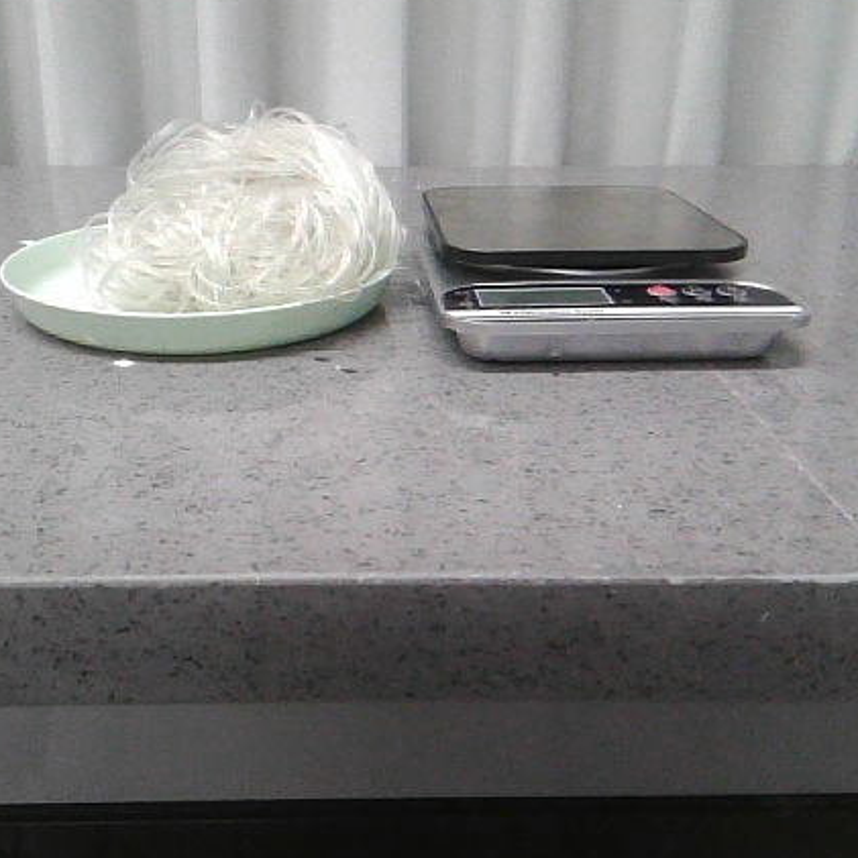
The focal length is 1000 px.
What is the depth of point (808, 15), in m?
0.862
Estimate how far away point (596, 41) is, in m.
0.871
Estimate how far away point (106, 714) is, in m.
0.296
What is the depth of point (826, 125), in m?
0.852
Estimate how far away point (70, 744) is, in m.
0.300
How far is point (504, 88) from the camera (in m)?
0.873
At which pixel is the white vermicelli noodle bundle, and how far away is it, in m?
(265, 206), 0.413 m
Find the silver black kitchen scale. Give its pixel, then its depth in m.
(516, 274), 0.444 m
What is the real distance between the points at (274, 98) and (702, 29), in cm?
36.3
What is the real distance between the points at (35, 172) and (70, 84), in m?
0.137
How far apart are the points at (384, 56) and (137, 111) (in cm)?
23.6
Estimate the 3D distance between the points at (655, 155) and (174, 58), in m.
0.434
